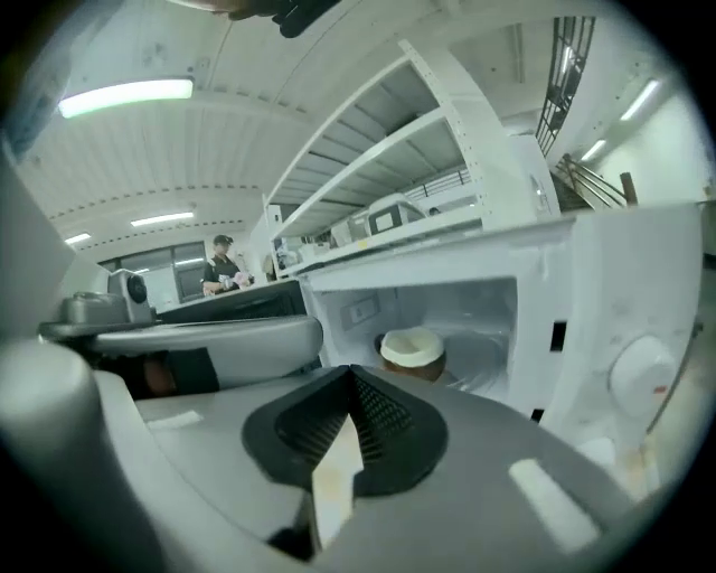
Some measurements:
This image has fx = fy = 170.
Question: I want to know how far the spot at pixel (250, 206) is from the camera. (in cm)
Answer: 331

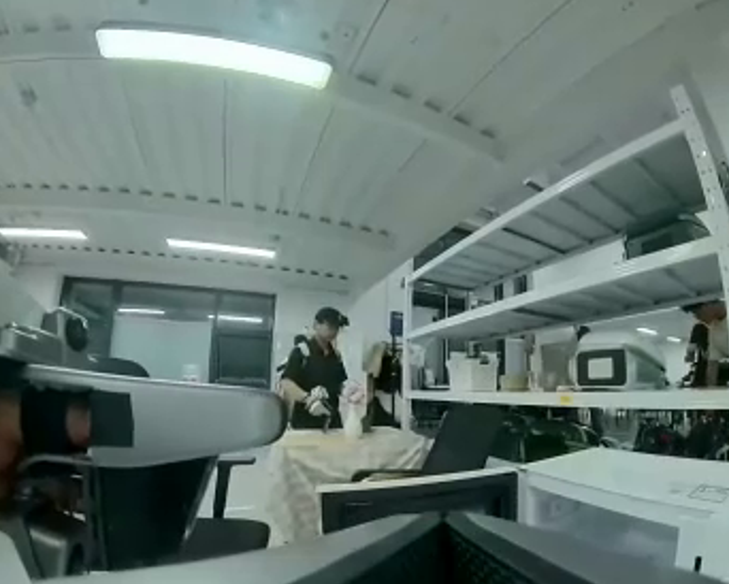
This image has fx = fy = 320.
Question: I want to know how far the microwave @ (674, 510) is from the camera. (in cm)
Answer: 20

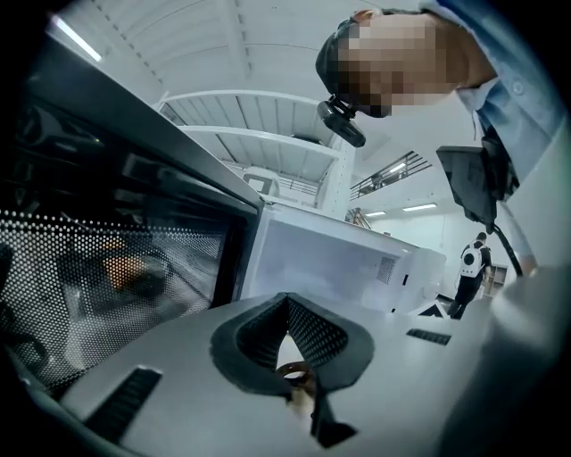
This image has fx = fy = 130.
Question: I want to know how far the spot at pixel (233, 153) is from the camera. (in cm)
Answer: 117

